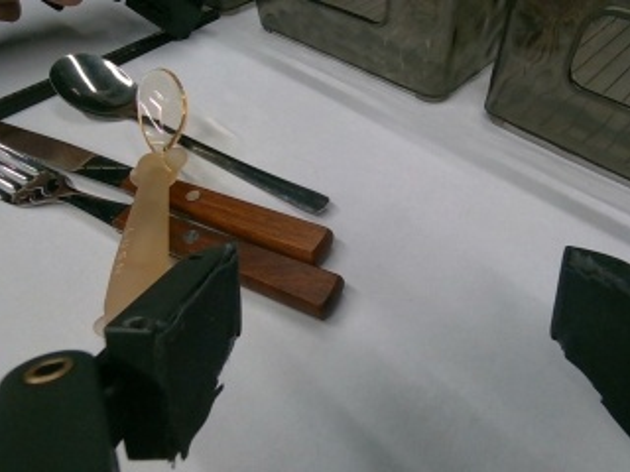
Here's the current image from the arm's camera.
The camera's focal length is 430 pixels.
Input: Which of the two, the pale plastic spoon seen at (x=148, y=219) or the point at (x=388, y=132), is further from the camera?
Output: point at (x=388, y=132)
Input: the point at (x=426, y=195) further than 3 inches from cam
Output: yes
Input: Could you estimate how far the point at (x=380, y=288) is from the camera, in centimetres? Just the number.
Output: 15.3
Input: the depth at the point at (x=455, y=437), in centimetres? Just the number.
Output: 11.9
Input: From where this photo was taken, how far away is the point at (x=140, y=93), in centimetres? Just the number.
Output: 20.6
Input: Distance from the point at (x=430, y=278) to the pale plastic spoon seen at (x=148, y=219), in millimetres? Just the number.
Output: 104
